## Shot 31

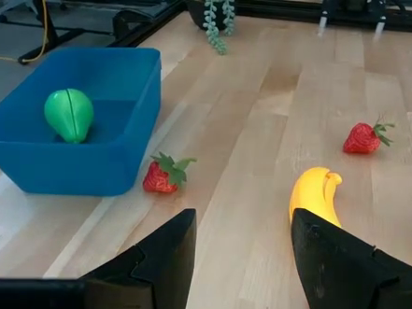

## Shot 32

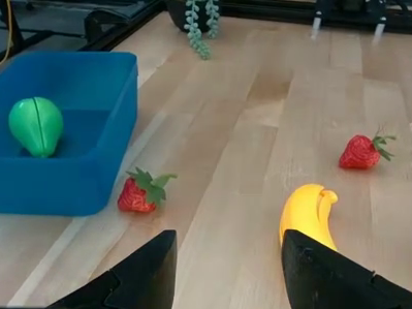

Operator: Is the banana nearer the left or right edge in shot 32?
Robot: right
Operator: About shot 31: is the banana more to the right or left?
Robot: right
